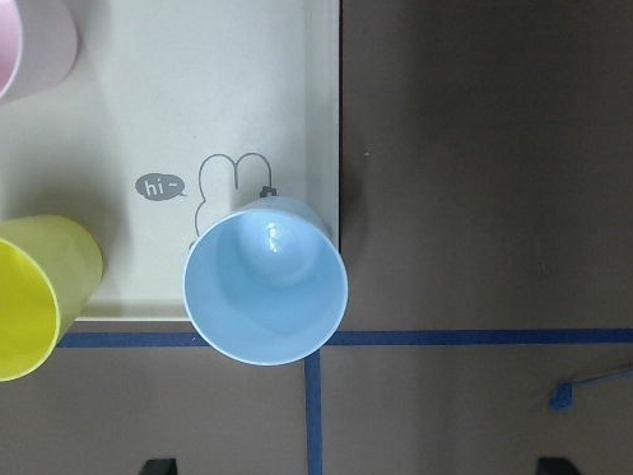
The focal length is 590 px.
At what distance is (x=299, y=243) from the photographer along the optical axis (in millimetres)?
346

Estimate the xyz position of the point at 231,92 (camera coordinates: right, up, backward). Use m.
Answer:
(-0.047, 0.080, -0.331)

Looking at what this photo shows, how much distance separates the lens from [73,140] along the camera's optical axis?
33.9cm

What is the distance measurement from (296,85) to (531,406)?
0.824 ft

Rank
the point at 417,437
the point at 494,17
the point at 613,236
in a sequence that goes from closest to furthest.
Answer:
the point at 494,17
the point at 613,236
the point at 417,437

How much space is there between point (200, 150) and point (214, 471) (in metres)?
0.218

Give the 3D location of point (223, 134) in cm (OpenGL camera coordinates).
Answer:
(-5.3, 5.8, -33.7)

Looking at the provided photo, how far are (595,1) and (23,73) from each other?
0.933ft

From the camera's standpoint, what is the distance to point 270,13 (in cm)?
31.9

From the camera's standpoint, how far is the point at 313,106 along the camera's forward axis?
0.331 m

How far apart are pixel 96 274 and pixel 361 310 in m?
0.159

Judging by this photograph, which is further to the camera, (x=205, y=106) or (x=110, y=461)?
(x=110, y=461)

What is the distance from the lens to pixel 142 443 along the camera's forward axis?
39.5 centimetres

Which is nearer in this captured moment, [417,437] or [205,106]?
[205,106]

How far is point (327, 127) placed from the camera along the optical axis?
0.334 meters

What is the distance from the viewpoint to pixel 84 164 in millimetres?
343

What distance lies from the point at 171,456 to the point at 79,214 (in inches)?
6.84

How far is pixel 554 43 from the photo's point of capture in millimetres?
321

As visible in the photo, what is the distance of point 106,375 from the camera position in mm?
381

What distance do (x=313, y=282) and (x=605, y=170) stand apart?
0.178 meters

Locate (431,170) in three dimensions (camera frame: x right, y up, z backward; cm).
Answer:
(6.6, 3.9, -34.1)

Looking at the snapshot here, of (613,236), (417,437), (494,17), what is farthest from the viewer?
(417,437)

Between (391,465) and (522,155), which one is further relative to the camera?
(391,465)
